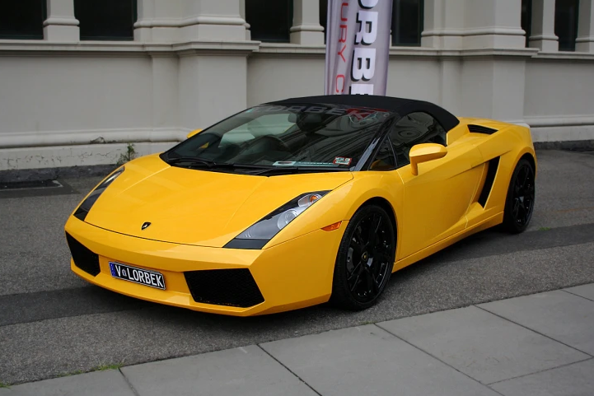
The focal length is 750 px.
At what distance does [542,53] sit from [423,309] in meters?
9.83

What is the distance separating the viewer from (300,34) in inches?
460

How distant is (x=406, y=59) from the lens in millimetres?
12328

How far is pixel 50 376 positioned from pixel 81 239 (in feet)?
3.66

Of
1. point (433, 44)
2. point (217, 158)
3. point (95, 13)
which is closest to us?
point (217, 158)

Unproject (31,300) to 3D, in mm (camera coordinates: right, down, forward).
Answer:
(-1707, 663, 4849)

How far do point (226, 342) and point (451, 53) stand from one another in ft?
30.8

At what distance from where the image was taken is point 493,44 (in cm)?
1208

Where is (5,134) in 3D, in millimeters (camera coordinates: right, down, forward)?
(-3690, -803, 9537)

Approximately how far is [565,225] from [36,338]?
5.18 meters

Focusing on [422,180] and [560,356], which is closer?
[560,356]

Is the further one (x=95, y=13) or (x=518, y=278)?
(x=95, y=13)

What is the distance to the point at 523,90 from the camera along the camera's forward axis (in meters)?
12.6

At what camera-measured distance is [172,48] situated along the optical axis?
33.8 ft

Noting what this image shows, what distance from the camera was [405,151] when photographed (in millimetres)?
5348

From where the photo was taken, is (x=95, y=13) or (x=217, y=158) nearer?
(x=217, y=158)

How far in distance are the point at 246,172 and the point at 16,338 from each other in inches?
67.4

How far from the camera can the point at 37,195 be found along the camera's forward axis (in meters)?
8.38

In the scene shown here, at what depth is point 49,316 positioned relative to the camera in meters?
4.56

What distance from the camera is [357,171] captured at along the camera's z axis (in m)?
4.82

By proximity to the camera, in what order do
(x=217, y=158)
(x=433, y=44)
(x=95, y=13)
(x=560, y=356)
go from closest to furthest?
(x=560, y=356) → (x=217, y=158) → (x=95, y=13) → (x=433, y=44)

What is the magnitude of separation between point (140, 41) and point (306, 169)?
628 centimetres

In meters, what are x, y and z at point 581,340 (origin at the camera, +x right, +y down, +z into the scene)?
(1.66, 0.83, 4.36)
